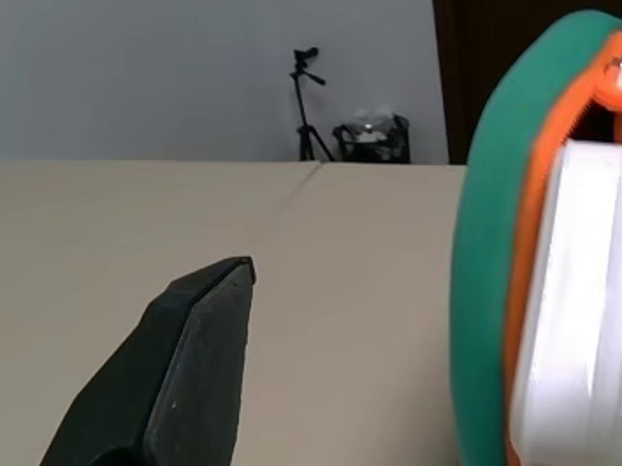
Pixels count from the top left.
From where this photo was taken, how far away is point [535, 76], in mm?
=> Estimated at 220 mm.
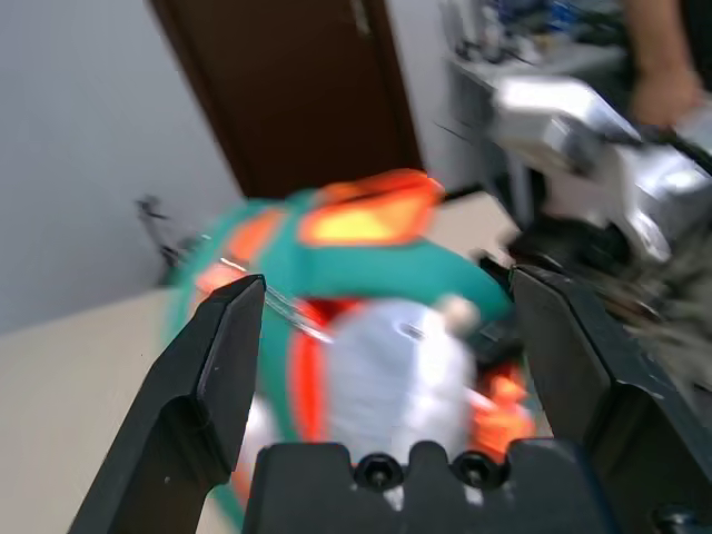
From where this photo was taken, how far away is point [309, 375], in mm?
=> Estimated at 190 mm.
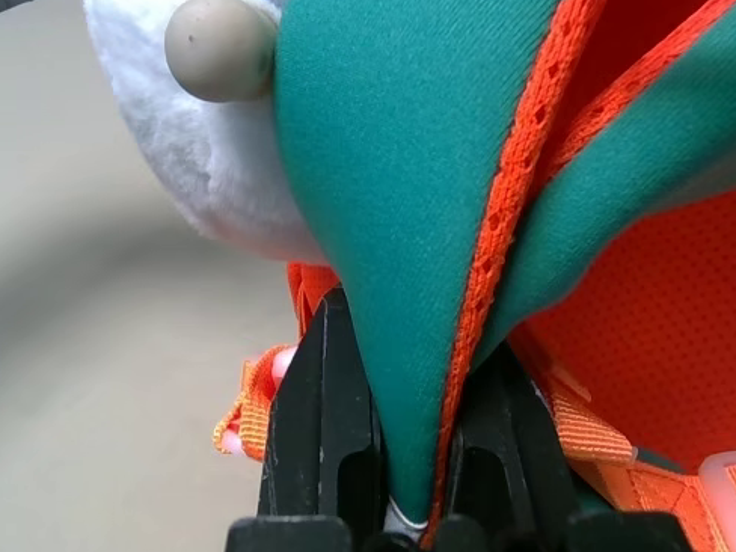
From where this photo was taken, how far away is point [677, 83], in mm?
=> Estimated at 63 mm.
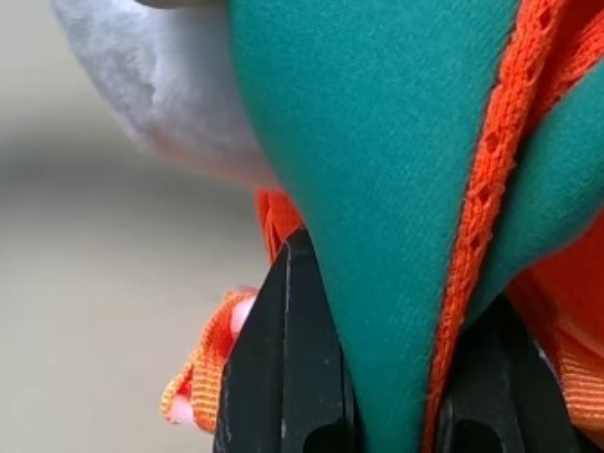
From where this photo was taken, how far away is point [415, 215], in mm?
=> Estimated at 72 mm.
